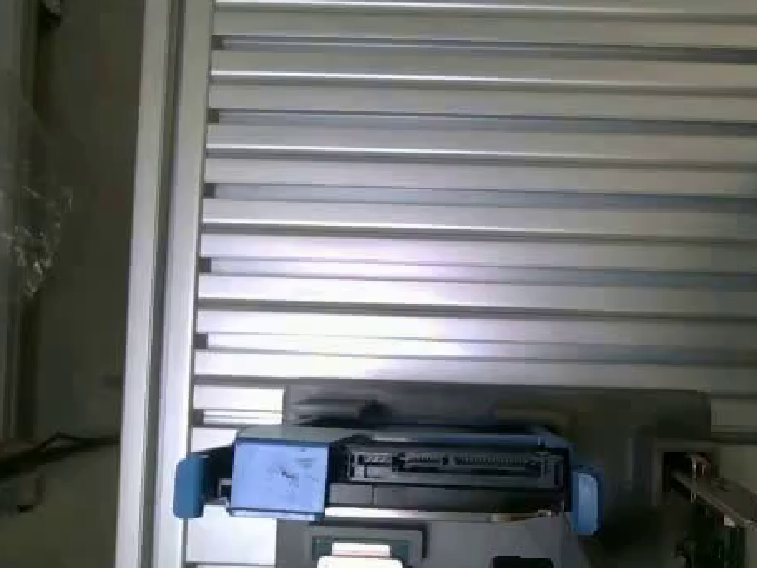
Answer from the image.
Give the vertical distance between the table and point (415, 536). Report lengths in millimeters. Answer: approx. 18 mm
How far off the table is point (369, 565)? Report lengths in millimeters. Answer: approx. 22 mm
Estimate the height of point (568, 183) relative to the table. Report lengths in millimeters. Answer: approx. 0 mm
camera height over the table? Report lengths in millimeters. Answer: approx. 342 mm
